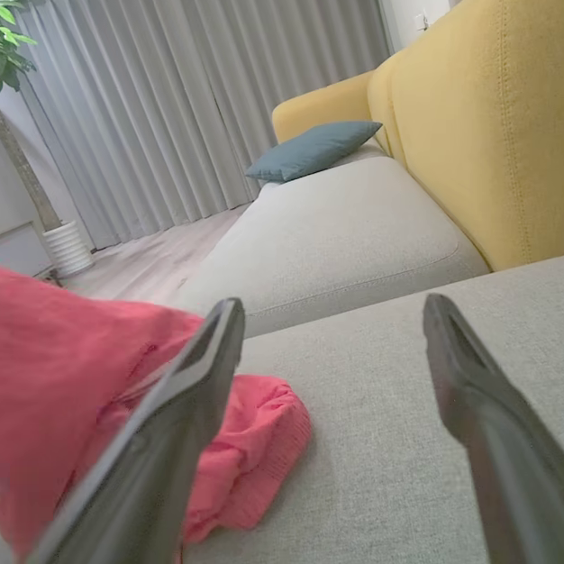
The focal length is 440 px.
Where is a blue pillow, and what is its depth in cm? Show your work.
Location: (329, 141)
Opposite edges: (257, 178), (371, 121)
Size in the image = √((371 - 257)² + (178 - 121)²) = 127 px
True size ≈ 51.4 cm
Distance from the camera = focal length · true size / size in the image = 440 · 51.4 / 127 = 178.1 cm
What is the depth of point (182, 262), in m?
2.552
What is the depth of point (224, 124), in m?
3.610
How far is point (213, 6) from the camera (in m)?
3.317
